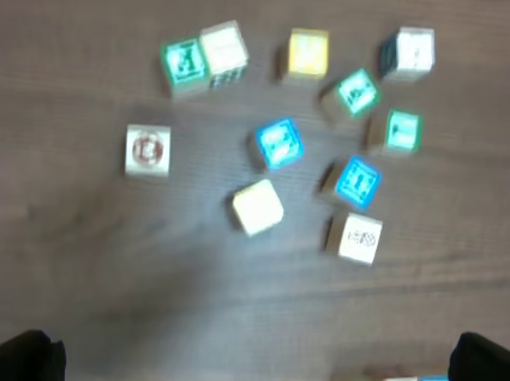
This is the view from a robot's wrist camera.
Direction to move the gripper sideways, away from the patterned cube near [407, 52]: left.
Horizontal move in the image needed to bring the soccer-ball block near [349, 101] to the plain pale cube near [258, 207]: left.
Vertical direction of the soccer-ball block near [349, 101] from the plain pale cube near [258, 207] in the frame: up
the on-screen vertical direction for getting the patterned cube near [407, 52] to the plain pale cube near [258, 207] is down
